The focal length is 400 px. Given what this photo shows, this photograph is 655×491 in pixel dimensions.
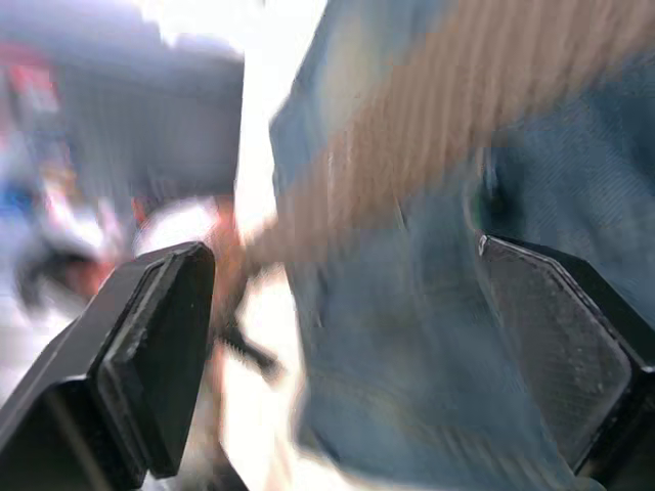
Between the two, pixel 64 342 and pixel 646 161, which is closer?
pixel 64 342

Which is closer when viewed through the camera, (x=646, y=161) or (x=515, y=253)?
(x=515, y=253)

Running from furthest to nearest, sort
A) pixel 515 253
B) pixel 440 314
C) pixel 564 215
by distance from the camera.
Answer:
pixel 440 314
pixel 564 215
pixel 515 253

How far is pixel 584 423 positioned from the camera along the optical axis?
0.211 ft

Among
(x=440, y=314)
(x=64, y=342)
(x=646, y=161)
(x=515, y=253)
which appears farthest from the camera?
(x=440, y=314)

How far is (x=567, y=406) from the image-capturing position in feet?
0.225

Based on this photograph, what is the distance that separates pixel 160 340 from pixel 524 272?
0.235 feet

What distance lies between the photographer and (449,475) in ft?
0.617

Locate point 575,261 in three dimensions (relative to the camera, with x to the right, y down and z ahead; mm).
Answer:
(48, 4, 77)

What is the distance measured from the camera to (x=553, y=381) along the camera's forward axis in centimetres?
7.3

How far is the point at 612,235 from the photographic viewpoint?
118mm

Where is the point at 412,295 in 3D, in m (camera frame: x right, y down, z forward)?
(0.047, 0.031, 0.221)

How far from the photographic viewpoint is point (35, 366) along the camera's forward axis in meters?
0.059

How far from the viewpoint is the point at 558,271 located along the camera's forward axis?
0.073 m

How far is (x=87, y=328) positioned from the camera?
6.2 cm

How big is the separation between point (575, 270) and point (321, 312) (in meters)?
0.235

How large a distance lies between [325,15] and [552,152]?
0.980 ft

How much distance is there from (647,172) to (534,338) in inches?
2.76

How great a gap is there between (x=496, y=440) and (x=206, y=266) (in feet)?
0.467

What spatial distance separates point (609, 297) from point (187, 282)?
77 millimetres

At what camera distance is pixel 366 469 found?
24.3cm

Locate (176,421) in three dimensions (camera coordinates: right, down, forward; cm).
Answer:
(-2.7, 3.2, 6.9)

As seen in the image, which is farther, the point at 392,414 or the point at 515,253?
the point at 392,414
